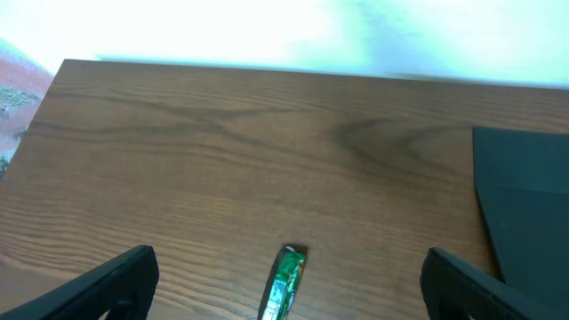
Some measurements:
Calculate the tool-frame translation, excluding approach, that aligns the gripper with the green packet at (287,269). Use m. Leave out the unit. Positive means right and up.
0.001, -0.181

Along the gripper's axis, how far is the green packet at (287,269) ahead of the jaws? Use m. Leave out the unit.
0.166

